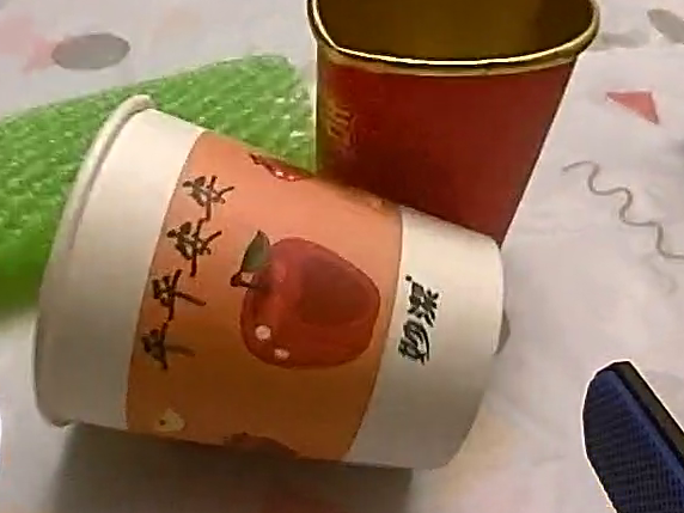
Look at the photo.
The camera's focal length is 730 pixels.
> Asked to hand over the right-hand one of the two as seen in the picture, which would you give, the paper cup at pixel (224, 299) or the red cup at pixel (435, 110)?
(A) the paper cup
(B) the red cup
B
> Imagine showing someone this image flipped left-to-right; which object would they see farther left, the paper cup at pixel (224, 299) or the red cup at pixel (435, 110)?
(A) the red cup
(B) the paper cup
A
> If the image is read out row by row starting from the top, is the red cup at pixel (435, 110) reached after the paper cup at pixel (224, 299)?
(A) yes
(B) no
B
